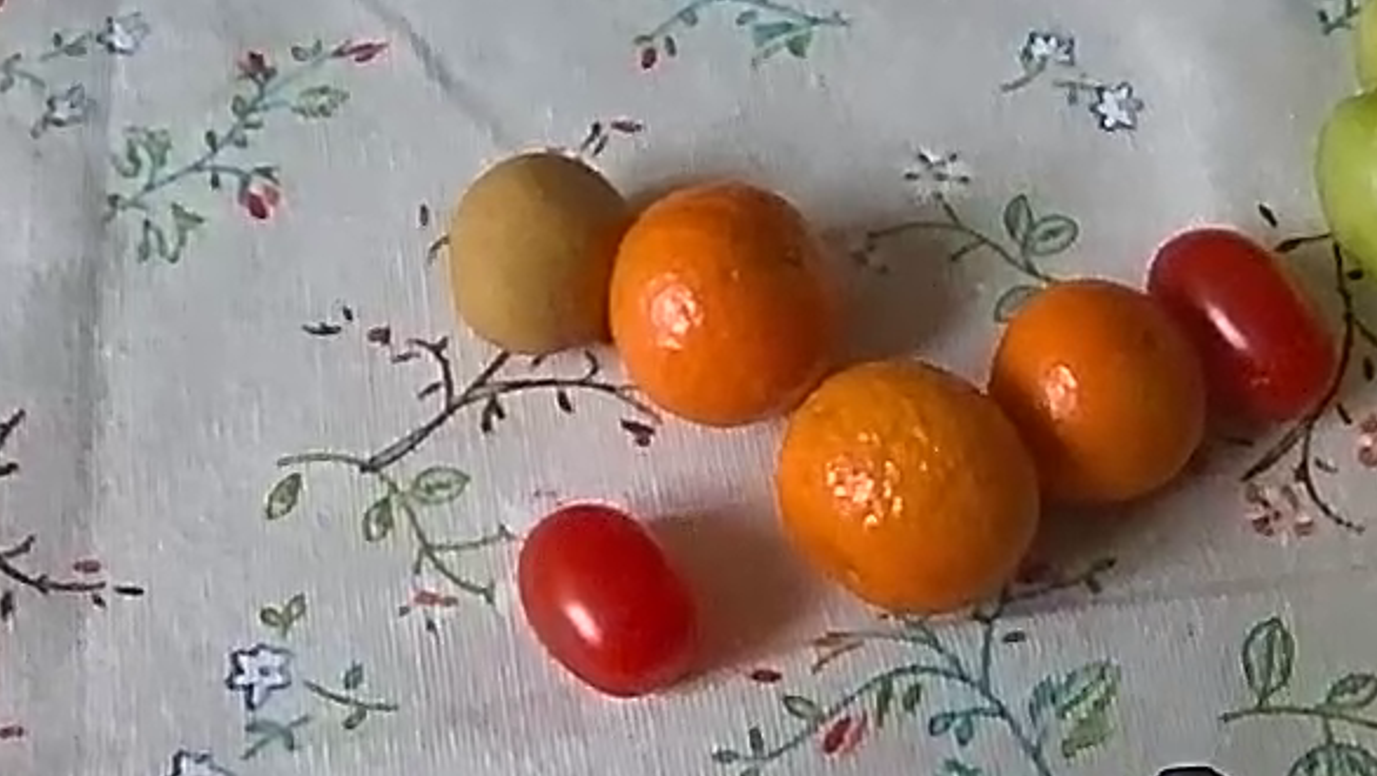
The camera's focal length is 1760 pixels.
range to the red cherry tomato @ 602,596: 8.5 inches
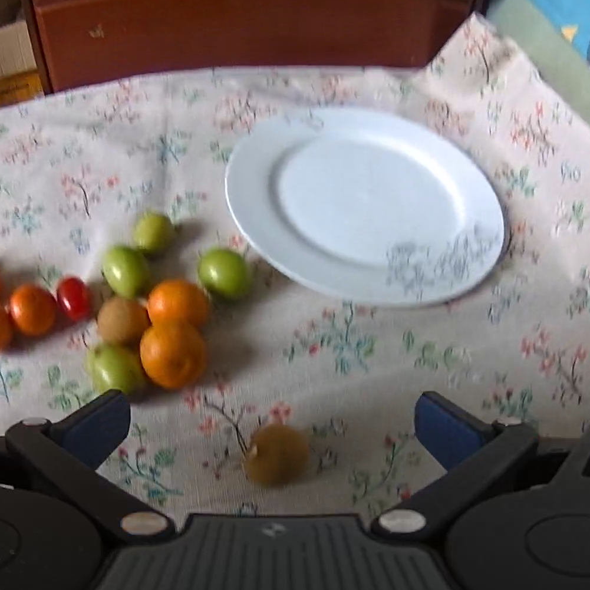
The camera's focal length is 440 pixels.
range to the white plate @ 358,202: 12.1 inches
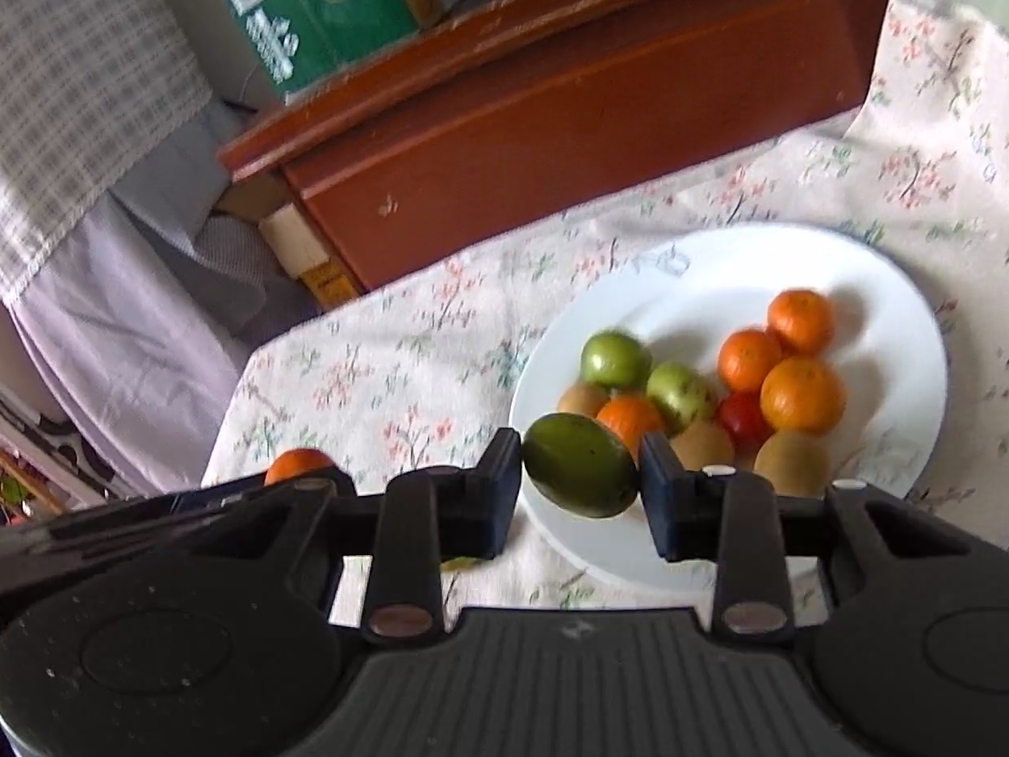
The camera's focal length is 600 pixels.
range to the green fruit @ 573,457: 5.3 inches
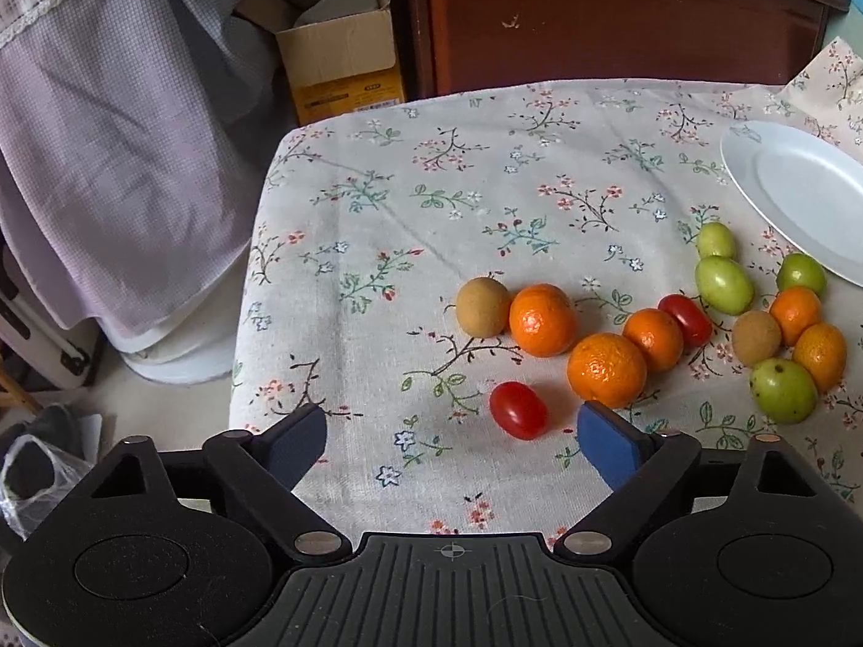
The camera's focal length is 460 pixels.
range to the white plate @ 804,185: 11.3 inches
